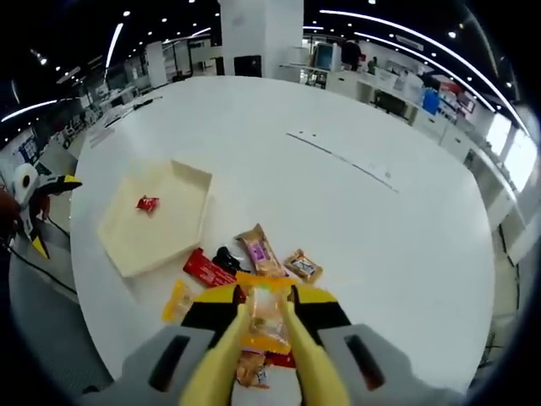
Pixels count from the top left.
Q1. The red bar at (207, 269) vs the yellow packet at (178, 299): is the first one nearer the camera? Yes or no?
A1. no

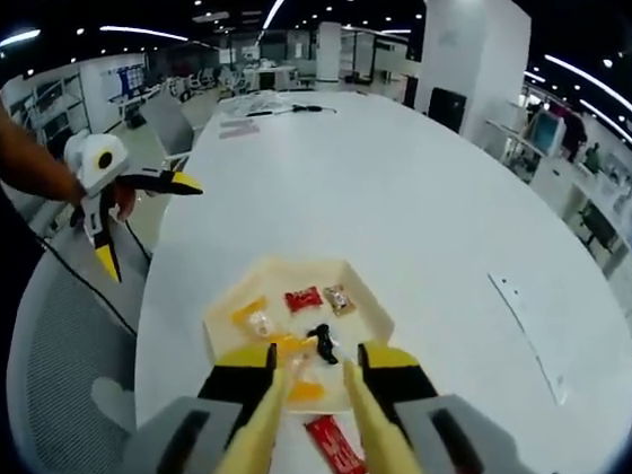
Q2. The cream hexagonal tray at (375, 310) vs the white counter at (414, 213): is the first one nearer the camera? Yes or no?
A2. yes

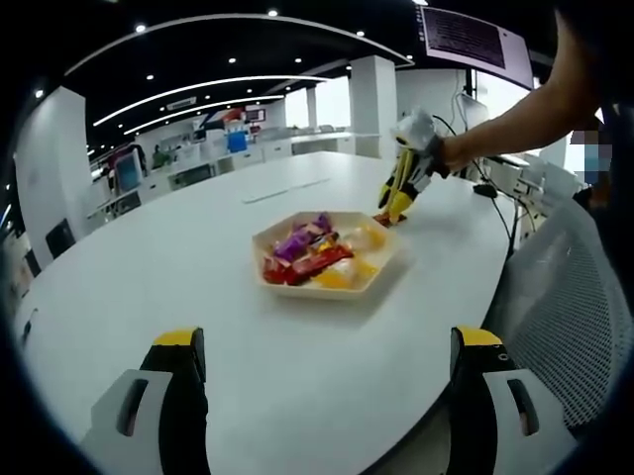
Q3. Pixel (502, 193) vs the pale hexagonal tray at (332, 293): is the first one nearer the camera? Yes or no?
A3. no

